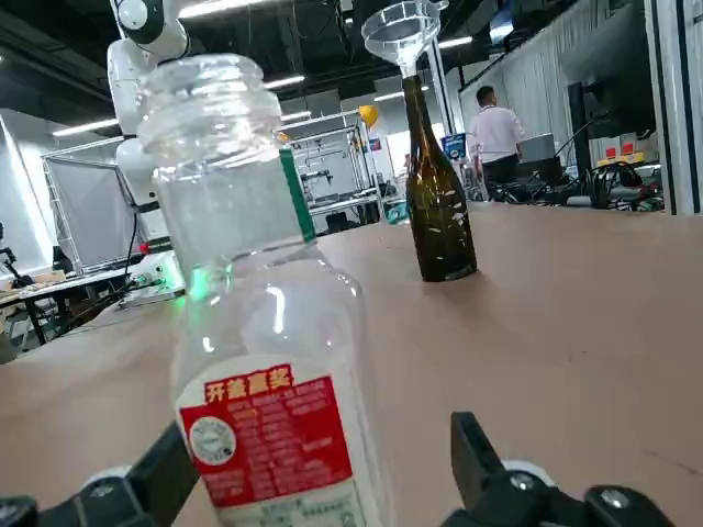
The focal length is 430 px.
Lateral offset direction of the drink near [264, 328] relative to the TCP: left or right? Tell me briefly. Left, as far as I can tell.
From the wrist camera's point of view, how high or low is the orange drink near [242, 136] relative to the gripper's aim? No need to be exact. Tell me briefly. This photo doesn't show any orange drink.
